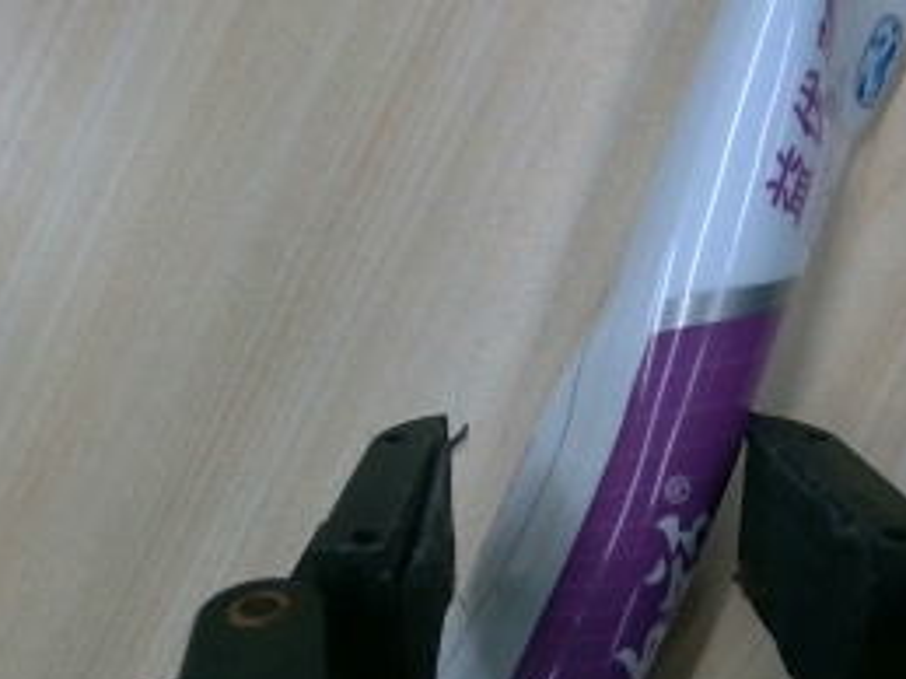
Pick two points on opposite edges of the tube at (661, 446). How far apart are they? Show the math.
Real size ≈ 2.4 cm
Endpoints: (554, 400), (730, 477)
Size in the image = √((730 − 554)² + (477 − 400)²) = 192 px
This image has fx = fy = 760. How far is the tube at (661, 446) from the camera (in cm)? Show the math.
Distance = focal length × real size / size in the image = 760 × 2.4 / 192 = 9.5 cm
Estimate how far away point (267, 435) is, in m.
0.140
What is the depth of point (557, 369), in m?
0.131
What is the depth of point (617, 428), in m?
0.103
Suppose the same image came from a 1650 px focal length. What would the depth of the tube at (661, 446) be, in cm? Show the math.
Distance = focal length × real size / size in the image = 1650 × 2.4 / 192 = 20.6 cm
